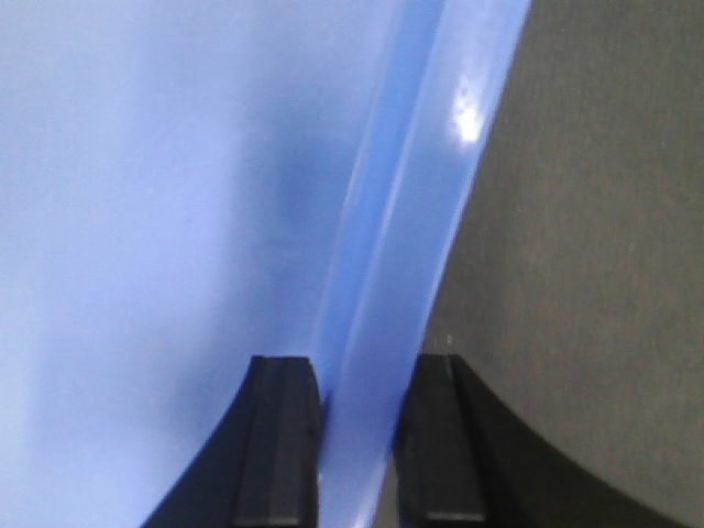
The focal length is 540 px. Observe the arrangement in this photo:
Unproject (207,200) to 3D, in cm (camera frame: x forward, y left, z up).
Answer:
(15.6, 4.1, 1.3)

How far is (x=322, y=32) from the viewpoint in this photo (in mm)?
150

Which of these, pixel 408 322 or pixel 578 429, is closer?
pixel 408 322

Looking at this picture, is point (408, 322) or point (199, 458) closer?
point (199, 458)

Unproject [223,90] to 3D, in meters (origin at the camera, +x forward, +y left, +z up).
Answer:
(0.151, 0.035, 0.043)

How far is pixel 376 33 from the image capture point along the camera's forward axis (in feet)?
0.490

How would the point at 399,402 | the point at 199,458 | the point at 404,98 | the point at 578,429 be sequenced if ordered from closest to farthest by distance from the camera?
the point at 199,458
the point at 399,402
the point at 404,98
the point at 578,429

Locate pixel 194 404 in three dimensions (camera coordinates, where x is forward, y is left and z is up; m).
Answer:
(0.167, 0.048, -0.049)

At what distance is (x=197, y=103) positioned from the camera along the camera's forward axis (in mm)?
150

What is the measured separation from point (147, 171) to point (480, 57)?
0.096 metres

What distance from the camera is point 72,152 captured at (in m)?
0.148

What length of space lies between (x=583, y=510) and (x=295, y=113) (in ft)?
0.401

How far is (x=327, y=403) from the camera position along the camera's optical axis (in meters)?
0.107

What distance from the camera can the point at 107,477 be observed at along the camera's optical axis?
6.64 inches

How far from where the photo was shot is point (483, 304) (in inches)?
9.06

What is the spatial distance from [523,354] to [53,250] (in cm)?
20.1

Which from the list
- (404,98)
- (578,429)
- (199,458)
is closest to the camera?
(199,458)

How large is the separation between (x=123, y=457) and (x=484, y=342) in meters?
0.148

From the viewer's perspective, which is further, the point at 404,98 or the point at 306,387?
the point at 404,98

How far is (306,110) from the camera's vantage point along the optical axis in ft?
0.510

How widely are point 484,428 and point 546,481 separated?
0.046ft

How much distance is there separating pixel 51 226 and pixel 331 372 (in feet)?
0.311

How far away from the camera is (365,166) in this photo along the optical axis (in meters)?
0.157
